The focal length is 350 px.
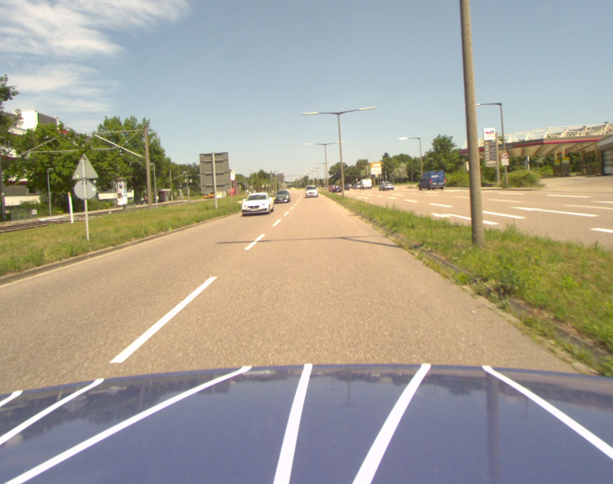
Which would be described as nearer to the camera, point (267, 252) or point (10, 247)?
point (267, 252)

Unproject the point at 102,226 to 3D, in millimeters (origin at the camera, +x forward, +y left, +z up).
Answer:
(16253, 9400, 773)

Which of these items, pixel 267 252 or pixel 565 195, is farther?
pixel 565 195

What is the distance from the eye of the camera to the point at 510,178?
3550 cm

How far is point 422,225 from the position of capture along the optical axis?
38.3 ft

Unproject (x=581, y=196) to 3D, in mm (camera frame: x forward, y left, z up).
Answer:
(20689, -16669, 2780)

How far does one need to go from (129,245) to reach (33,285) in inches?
164

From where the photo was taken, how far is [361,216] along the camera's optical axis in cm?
1686

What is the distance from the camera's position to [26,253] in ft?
31.0

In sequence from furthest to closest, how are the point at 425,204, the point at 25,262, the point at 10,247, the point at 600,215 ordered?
the point at 425,204 → the point at 600,215 → the point at 10,247 → the point at 25,262

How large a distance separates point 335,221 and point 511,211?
7965 mm

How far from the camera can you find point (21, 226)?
2576 cm

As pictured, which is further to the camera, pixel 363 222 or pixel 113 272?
pixel 363 222

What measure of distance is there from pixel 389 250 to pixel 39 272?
8017mm

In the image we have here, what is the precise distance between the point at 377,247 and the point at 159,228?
9.14 meters

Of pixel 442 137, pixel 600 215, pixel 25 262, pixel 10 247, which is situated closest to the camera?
pixel 25 262

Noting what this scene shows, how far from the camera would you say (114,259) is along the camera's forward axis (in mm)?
9787

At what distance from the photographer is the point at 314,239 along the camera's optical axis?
1120 cm

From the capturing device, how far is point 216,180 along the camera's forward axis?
27957mm

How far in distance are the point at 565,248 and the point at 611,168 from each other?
44289mm

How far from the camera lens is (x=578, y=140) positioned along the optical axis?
4483 cm

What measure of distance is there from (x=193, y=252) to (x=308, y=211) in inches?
564

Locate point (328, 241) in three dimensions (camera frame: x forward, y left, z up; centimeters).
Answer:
(1072, -69, 4)
